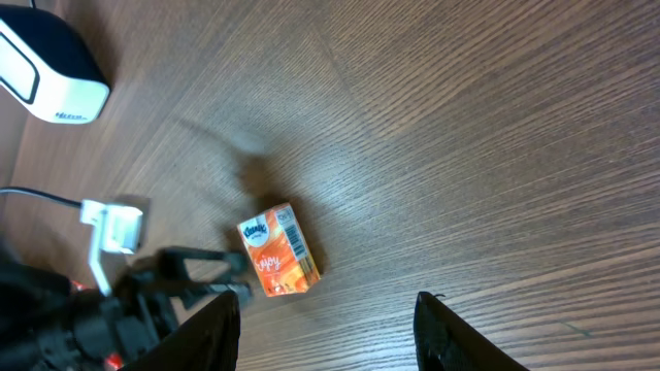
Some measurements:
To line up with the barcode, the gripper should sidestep left.
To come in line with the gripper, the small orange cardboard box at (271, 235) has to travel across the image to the right.
